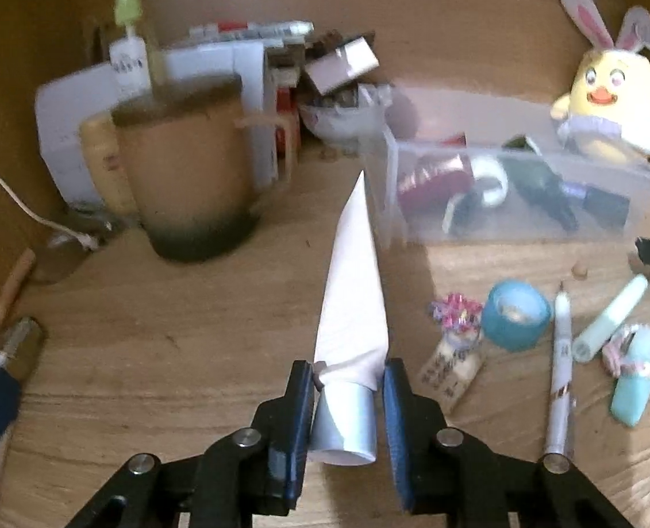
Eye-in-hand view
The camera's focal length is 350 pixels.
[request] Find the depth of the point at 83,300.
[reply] 218 millimetres, roughly.
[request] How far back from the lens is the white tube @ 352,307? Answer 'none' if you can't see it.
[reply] Depth: 133 millimetres.
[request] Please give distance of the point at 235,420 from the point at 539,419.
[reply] It comes to 147 millimetres.
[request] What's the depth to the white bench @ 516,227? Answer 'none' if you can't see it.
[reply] none
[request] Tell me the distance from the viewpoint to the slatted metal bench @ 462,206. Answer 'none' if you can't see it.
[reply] none
